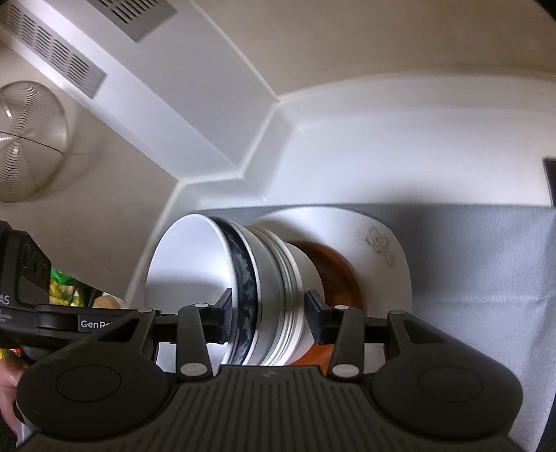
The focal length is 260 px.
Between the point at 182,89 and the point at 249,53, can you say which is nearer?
the point at 182,89

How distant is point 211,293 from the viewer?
0.192 m

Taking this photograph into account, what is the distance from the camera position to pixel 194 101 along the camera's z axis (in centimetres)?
26.4

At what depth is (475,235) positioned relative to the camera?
0.530 ft

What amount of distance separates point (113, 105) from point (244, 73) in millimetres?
185

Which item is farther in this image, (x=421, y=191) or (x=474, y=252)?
(x=421, y=191)

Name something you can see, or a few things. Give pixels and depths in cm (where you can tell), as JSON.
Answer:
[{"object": "metal strainer", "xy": [24, 143]}, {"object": "brown plate", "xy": [334, 271], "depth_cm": 20.9}, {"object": "white floral plate", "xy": [379, 250], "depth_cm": 18.4}, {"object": "grey mat", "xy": [487, 264], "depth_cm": 14.6}]

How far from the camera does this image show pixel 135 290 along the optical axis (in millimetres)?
351

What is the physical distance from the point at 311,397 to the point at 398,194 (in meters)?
0.225

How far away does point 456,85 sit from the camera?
0.210 metres

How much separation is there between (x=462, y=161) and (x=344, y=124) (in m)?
0.173

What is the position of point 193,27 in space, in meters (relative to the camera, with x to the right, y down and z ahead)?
(-0.097, -0.258, 0.240)

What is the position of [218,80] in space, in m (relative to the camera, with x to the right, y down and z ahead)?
(-0.065, -0.192, 0.282)

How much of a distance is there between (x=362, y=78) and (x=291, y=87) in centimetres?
10.8

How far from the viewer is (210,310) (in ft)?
0.338

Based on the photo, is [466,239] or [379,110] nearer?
[466,239]

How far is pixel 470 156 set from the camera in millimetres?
194

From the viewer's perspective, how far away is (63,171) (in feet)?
0.860
